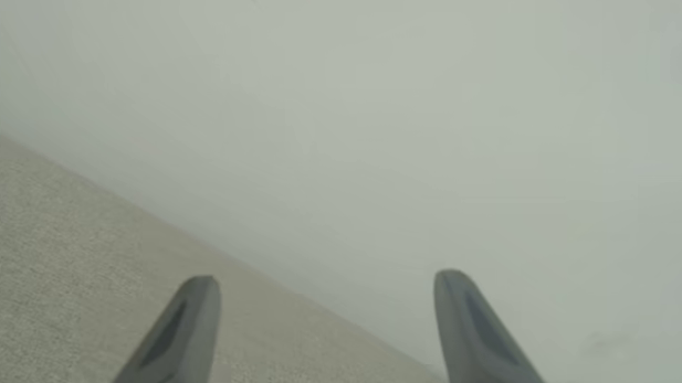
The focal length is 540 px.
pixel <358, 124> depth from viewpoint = 62.1 centimeters
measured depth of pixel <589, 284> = 77.2 centimeters
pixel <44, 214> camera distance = 35.2 centimeters
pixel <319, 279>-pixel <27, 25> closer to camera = Pixel <27, 25>
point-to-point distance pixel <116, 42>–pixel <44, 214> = 25.8 centimeters
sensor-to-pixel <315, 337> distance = 44.4 centimeters
